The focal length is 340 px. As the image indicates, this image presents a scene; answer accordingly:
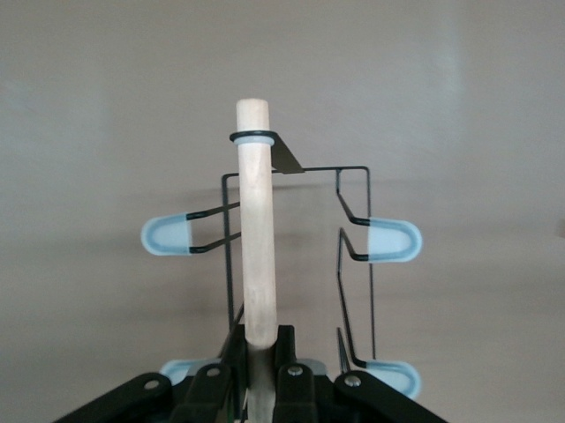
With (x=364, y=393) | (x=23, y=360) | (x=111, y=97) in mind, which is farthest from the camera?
(x=23, y=360)

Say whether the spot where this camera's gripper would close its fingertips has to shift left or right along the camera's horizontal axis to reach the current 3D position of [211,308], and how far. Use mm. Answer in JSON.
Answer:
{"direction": "left", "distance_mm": 82}

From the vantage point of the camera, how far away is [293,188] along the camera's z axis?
0.418m

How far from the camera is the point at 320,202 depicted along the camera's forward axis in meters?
0.421

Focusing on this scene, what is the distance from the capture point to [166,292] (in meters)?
0.423

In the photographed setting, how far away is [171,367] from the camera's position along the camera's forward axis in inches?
7.07

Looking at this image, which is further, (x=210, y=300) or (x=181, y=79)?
(x=210, y=300)

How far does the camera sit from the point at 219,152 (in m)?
0.408

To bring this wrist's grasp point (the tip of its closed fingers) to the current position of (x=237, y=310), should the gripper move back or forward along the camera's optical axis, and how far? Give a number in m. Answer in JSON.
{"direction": "forward", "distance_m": 0.265}

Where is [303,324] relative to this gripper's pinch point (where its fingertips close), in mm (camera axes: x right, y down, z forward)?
(33, 78, 272)

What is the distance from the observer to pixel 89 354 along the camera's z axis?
0.425m

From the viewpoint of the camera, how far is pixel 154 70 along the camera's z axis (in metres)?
0.394

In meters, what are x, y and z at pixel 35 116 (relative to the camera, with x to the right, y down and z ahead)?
(-0.289, -0.114, 0.392)

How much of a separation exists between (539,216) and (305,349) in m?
0.348

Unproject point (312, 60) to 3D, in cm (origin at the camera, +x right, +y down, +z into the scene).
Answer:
(3.2, -18.4, 40.3)

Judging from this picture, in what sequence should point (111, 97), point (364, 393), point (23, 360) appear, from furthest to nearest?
point (23, 360)
point (111, 97)
point (364, 393)

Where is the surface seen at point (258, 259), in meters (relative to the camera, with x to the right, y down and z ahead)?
(-0.011, 0.018, 0.135)

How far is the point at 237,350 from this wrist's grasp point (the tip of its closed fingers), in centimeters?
3.0

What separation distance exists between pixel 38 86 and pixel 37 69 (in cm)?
1.9

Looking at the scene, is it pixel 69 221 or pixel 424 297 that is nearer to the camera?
pixel 69 221

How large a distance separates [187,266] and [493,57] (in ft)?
1.491

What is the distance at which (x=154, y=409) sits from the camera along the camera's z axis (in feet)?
0.342

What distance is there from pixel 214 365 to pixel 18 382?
45.8 centimetres

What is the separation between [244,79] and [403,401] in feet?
1.245

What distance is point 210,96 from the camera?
1.315 ft

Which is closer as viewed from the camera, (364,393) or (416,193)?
(364,393)

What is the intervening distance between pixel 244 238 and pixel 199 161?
29.2 centimetres
